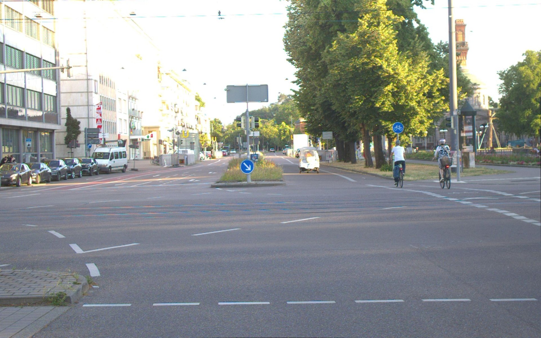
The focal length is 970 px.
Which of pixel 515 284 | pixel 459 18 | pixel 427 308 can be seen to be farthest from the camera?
pixel 459 18

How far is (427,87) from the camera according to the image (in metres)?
60.3

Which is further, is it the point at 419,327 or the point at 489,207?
the point at 489,207

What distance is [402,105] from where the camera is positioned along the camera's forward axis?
60.4 metres

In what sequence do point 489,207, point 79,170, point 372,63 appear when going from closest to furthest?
point 489,207 → point 372,63 → point 79,170

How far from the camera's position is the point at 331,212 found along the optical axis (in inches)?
892

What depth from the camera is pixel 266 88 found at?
152 ft

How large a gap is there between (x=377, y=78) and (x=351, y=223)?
40.8 metres

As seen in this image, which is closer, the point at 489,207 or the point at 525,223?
the point at 525,223

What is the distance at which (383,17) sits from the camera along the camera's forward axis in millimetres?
59352

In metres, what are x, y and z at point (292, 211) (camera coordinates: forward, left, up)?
(23.36, -0.57, -1.10)

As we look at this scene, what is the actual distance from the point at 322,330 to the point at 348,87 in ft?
183

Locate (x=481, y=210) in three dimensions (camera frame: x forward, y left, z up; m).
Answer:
(21.96, -4.84, -1.02)

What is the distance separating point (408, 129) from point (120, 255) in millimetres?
38676

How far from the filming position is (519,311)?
9.56 m

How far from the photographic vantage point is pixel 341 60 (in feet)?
214

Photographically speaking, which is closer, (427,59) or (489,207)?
(489,207)

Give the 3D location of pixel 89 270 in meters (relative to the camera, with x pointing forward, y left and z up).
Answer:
(12.97, 2.41, -1.40)

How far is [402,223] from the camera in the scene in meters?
19.3

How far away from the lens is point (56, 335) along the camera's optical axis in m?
8.40

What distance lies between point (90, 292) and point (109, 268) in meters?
2.61

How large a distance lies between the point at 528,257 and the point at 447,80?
156 feet

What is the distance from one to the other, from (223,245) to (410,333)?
773 centimetres
